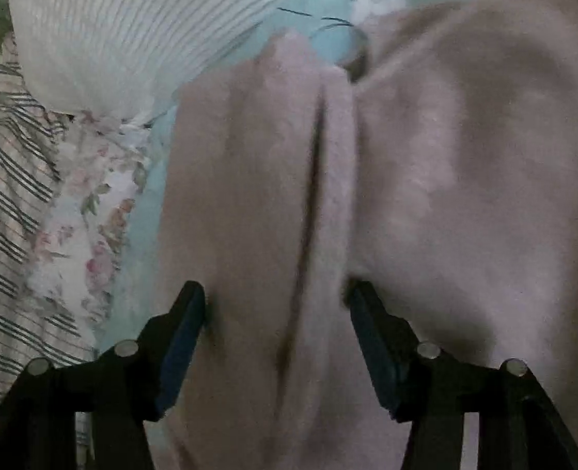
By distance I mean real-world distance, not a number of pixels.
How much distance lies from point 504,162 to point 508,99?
0.024 meters

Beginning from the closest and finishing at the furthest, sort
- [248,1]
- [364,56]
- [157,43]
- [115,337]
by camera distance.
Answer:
1. [364,56]
2. [248,1]
3. [157,43]
4. [115,337]

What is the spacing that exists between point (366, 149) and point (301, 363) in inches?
3.45

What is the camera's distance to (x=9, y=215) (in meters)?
0.477

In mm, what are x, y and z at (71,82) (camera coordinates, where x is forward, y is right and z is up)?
(389, -355, 241)

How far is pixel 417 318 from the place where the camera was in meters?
0.103

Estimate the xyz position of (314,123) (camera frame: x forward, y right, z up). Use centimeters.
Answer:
(12.6, 1.1, 4.5)

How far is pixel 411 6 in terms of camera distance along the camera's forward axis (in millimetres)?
135

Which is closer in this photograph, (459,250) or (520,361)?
(520,361)

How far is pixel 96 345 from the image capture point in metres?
0.543

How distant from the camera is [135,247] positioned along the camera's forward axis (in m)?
0.459

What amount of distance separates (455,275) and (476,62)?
83 millimetres

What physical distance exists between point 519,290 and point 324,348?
0.237ft

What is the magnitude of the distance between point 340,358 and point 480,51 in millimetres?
133

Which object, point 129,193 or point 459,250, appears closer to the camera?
point 459,250

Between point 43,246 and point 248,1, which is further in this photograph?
point 43,246

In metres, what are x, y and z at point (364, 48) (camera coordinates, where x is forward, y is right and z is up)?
(0.155, 0.044, 0.104)

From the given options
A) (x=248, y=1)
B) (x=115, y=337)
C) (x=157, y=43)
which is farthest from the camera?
(x=115, y=337)

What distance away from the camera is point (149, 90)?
1.288 feet

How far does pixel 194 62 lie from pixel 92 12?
0.461 ft

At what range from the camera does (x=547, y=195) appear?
7.8 centimetres

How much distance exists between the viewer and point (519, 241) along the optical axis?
3.28 inches

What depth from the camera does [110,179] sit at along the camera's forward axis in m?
0.497
